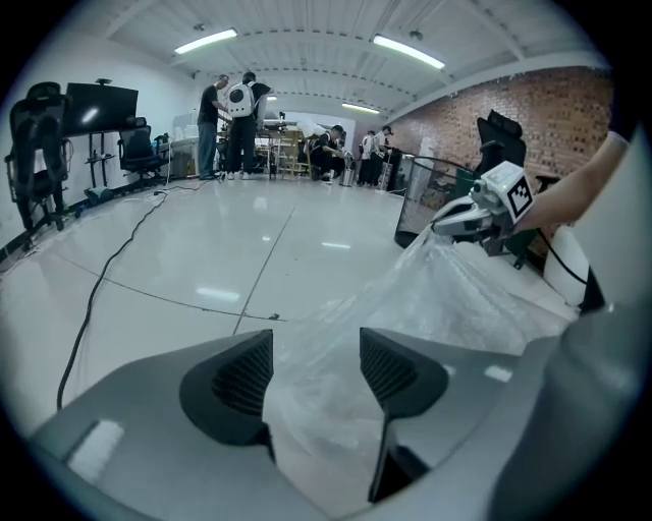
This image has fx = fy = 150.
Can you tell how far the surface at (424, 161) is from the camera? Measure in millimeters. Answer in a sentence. The surface at (424, 161) sits 321 mm from the camera.
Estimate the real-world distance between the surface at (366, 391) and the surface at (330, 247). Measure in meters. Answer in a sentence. The vector from the surface at (366, 391) to the surface at (330, 247) has a length of 0.31 m.
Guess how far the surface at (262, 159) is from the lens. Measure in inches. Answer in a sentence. The surface at (262, 159) has a depth from the camera of 164 in.
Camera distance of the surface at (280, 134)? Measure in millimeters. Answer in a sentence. From the viewpoint of this photo, the surface at (280, 134) is 1884 mm away.
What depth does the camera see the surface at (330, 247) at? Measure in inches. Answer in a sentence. The surface at (330, 247) appears at a camera distance of 15 in.
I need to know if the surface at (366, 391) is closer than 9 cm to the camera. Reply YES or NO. NO
